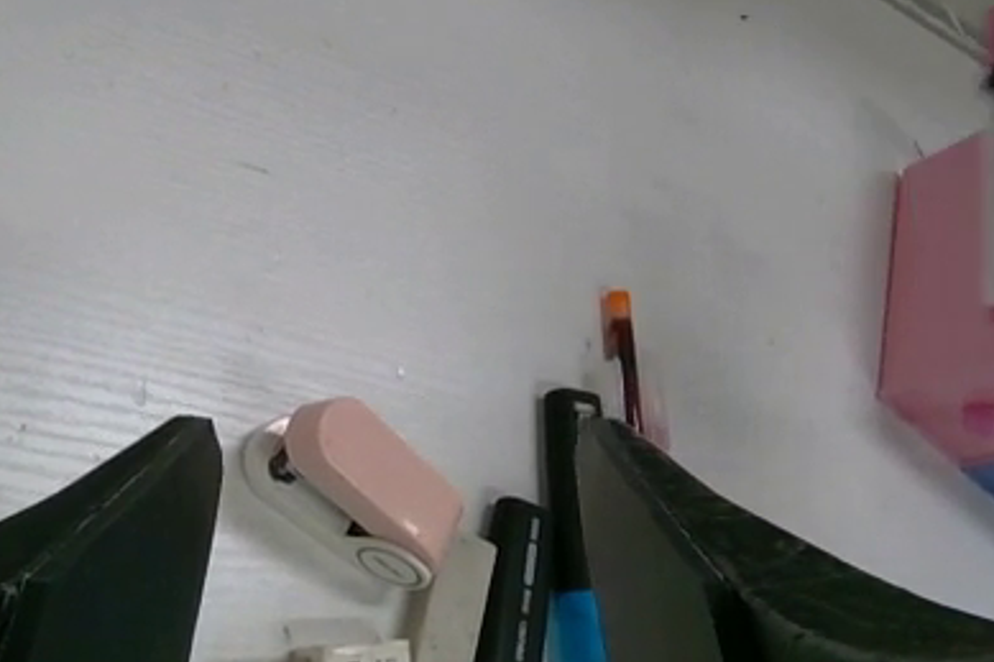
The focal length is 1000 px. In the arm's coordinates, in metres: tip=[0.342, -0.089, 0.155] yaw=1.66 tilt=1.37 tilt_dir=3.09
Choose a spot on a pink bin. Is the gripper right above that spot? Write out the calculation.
Pink bin: pixel (992, 382)
Where the gripper would land: (105, 584)
Offset right in the image ~ 0.379 m
Offset up in the image ~ 0.122 m
Image right, in the arm's axes = (cos(yaw), sin(yaw)) = (cos(1.66), sin(1.66)) = (-0.089, 0.996)
Image up, in the arm's axes = (-sin(yaw), cos(yaw)) = (-0.996, -0.089)
Move = offset right * image right + offset up * image up = 0.379 * (-0.089, 0.996) + 0.122 * (-0.996, -0.089) = (-0.155, 0.367) m
Goal = tip + move = (0.342, -0.089) + (-0.155, 0.367) = (0.187, 0.278) m
Length of the move = sqrt((-0.155)**2 + 0.367**2) = 0.398 m
Lined up (within 0.02 m)? 0.398 >= 0.02, so no
